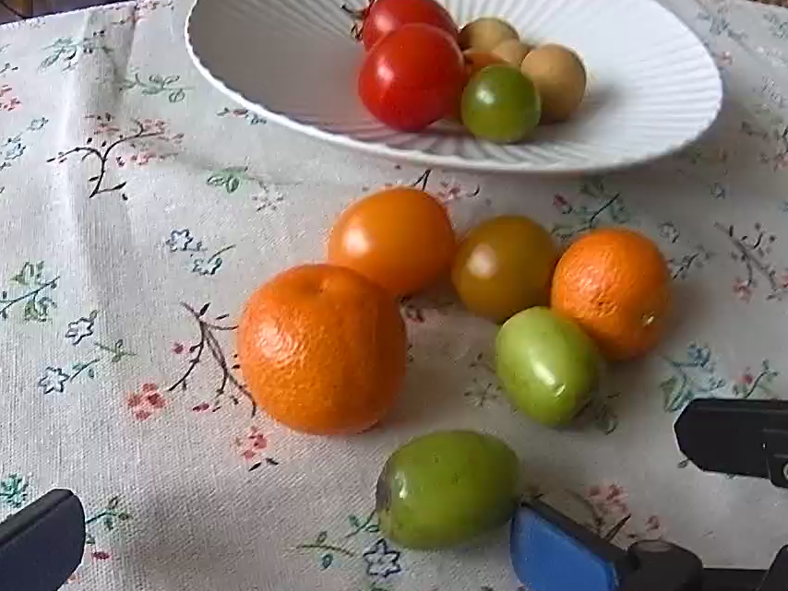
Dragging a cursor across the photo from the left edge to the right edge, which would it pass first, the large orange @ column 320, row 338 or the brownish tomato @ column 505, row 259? the large orange
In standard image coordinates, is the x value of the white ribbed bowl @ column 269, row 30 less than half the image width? yes
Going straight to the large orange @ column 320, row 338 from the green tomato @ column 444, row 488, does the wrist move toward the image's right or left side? left
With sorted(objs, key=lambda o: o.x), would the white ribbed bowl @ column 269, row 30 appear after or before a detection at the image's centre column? before
